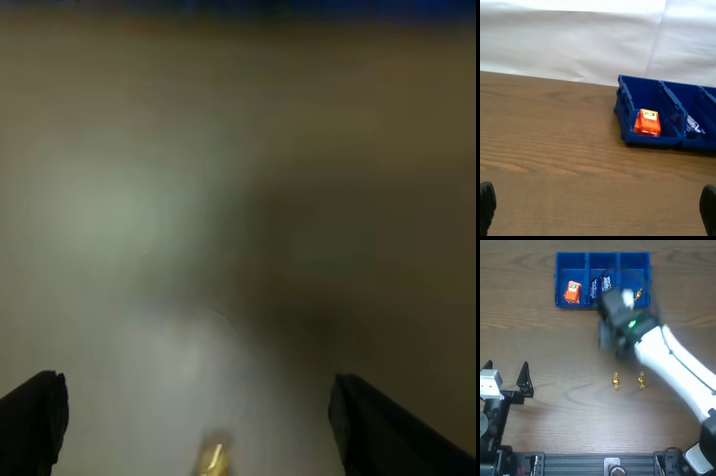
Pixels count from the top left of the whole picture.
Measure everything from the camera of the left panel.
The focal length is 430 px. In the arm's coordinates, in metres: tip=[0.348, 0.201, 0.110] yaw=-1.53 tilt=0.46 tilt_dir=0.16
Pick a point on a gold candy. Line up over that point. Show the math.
Gold candy: at (212, 459)
Going straight down, the gripper lands at: (220, 293)
Error right in the image ≈ -0.003 m
Error up in the image ≈ -0.086 m
Image right, in the arm's axes = (cos(yaw), sin(yaw)) = (cos(-1.53), sin(-1.53)) = (0.041, -0.999)
Image up, in the arm's axes = (-sin(yaw), cos(yaw)) = (0.999, 0.041)
Move = error right × image right + error up × image up = -0.003 × (0.041, -0.999) + (-0.086) × (0.999, 0.041) = (-0.086, -0.001) m
New position = tip + move = (0.348, 0.201) + (-0.086, -0.001) = (0.262, 0.200) m
Length of the move = √((-0.086)² + (-0.001)²) = 0.086 m
Lined up already (within 0.02 m)? 0.086 ≥ 0.02, so no
